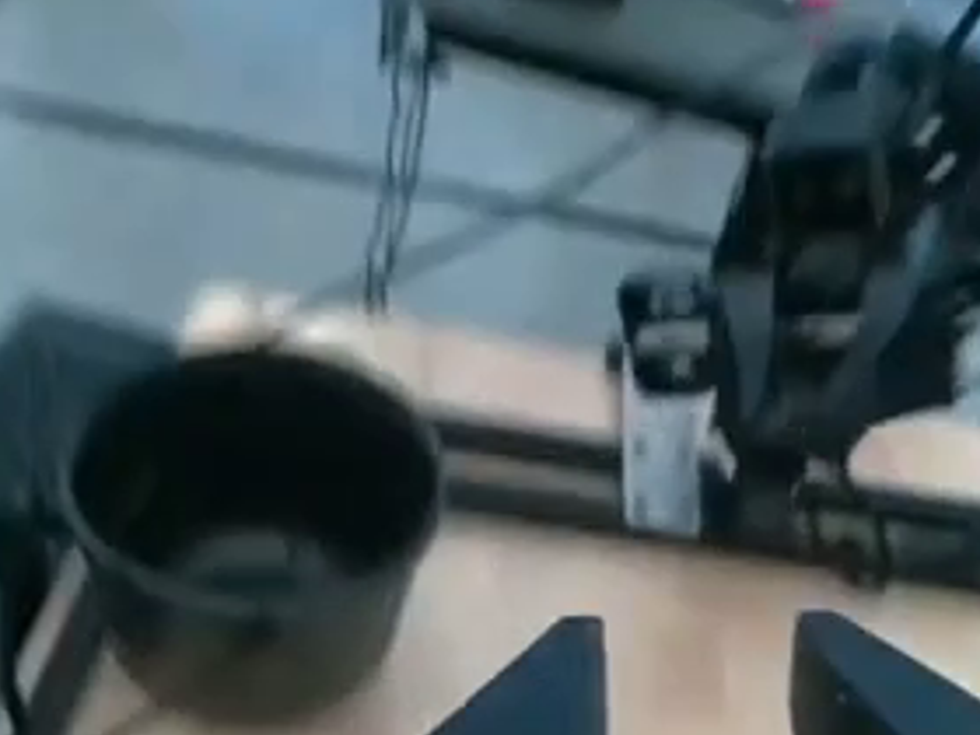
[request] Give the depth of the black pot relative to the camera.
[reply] ~24.8 inches
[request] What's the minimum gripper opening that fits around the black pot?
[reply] ~6.6 inches
